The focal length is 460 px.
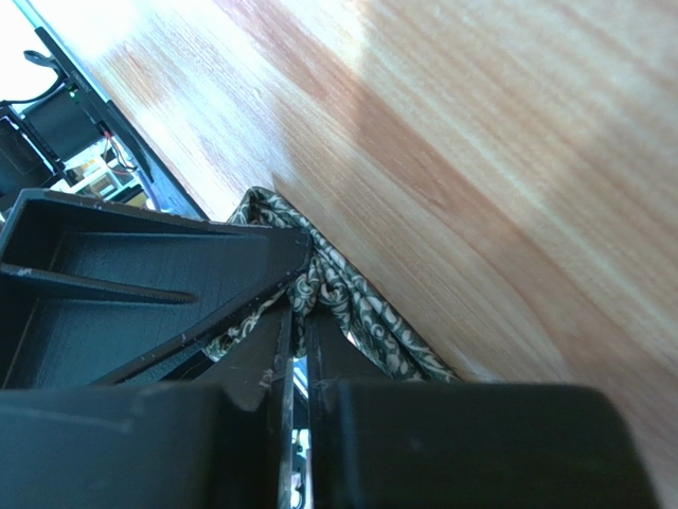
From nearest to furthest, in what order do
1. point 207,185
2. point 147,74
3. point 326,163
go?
1. point 326,163
2. point 147,74
3. point 207,185

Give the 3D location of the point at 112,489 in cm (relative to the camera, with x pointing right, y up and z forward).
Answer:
(-1.5, -1.6, 2.9)

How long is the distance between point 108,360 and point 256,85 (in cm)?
7.6

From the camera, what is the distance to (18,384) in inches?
4.24

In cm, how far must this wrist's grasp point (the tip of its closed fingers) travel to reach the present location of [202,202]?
19.0

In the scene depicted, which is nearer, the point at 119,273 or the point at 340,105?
the point at 340,105

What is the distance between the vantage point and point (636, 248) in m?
0.046

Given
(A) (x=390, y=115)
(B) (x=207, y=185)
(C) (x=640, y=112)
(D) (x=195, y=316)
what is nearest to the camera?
(C) (x=640, y=112)

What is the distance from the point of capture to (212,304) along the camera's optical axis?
119mm

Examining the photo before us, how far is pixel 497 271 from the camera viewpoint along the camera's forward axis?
6.8 centimetres

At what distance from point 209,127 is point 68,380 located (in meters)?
0.091

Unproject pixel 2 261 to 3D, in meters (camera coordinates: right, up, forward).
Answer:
(-0.085, -0.002, 0.109)

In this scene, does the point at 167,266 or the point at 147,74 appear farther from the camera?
the point at 147,74

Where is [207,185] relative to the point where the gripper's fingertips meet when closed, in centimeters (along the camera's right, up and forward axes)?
(-6.0, 5.4, 9.5)

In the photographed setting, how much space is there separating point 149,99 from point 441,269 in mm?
187

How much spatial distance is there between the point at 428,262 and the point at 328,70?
0.037m

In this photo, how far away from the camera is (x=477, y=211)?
0.203ft

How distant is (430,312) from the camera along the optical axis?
100 millimetres

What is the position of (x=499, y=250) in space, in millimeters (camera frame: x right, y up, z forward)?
(22, 1, 64)

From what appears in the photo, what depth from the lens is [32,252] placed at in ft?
0.387

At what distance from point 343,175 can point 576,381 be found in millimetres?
52

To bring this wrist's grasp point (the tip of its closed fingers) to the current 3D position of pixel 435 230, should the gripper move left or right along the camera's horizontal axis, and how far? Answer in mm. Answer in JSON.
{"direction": "right", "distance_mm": 27}

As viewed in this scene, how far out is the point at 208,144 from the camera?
0.174 meters

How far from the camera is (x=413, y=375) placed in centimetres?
11.8

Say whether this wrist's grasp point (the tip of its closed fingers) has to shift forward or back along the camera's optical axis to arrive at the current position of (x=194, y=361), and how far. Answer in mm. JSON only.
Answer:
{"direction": "back", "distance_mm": 22}

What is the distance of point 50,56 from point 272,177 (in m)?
0.491

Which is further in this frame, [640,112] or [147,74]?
[147,74]
